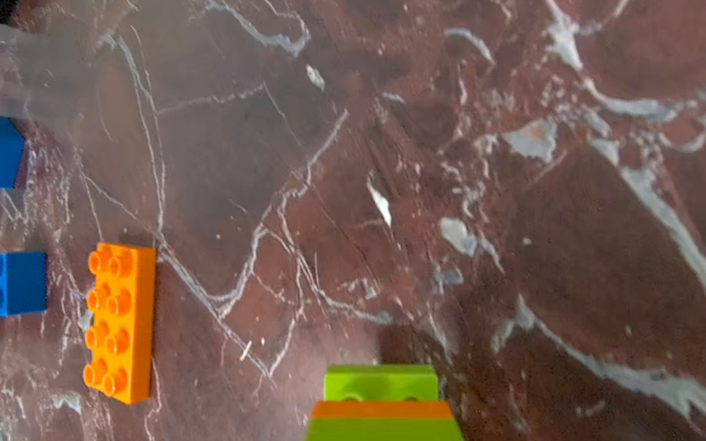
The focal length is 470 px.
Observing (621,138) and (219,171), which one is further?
(219,171)

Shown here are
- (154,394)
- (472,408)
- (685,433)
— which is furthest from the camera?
(154,394)

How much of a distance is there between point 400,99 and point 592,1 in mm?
57

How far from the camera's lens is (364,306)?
0.505 feet

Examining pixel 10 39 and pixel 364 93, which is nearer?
pixel 364 93

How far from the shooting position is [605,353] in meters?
0.113

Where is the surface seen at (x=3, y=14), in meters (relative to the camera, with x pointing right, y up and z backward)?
(-0.215, 0.119, -0.308)

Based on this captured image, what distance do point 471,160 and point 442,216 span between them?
17mm

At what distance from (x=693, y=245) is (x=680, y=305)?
0.013 meters

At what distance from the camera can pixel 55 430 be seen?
0.272 metres

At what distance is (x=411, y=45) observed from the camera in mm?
145

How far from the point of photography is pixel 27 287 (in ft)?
0.895

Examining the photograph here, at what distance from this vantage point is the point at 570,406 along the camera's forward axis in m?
0.118

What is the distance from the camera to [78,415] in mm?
259

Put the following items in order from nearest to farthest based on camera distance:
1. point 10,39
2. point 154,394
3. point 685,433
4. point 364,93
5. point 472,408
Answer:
point 685,433, point 472,408, point 364,93, point 154,394, point 10,39

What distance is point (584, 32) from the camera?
0.383 feet

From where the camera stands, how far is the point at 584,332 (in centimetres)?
11.6

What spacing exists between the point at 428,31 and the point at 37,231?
0.256 metres

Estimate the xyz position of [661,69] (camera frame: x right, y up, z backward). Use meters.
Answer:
(0.072, 0.033, -0.107)

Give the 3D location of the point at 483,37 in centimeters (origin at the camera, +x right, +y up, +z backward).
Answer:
(3.7, 4.8, -13.2)

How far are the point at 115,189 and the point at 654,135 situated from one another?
228 mm

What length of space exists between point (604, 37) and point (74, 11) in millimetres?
266

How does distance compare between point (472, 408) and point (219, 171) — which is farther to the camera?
point (219, 171)
